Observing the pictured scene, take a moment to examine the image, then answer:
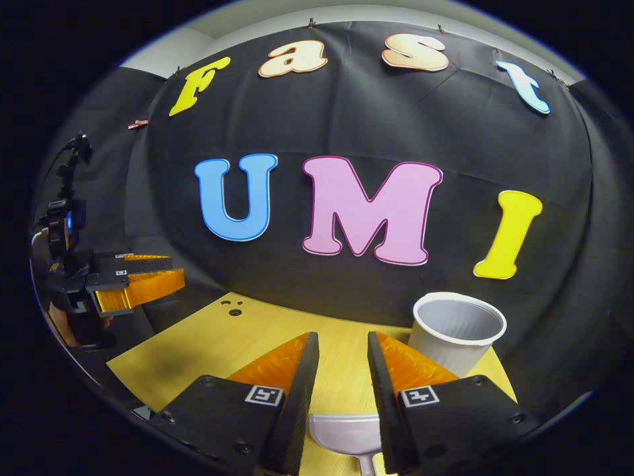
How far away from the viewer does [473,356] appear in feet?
0.906

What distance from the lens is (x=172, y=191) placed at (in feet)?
2.052

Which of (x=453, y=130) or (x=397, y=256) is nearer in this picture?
(x=453, y=130)

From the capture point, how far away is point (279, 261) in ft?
2.171

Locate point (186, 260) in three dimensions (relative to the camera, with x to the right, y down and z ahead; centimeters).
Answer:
(-51.0, 9.3, 71.6)

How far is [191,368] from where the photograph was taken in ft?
1.232

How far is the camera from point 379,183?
0.475 m

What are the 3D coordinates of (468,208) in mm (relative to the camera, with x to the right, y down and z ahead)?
(370, -87, 426)

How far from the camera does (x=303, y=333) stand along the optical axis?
612 millimetres

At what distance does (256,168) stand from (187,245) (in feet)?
1.382

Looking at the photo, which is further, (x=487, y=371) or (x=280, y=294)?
(x=280, y=294)

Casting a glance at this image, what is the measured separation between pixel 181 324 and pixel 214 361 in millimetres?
232

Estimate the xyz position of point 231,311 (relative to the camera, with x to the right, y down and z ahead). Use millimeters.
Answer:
(-320, 298, 694)

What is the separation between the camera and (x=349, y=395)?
1.157ft

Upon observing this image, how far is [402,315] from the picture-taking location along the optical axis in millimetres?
601

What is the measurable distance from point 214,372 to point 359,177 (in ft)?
2.164

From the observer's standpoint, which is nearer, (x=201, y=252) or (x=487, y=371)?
(x=487, y=371)

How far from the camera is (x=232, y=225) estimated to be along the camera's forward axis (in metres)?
0.658

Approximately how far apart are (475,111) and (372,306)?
0.706m

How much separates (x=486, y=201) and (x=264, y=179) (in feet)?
1.960

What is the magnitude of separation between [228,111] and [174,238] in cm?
53.9
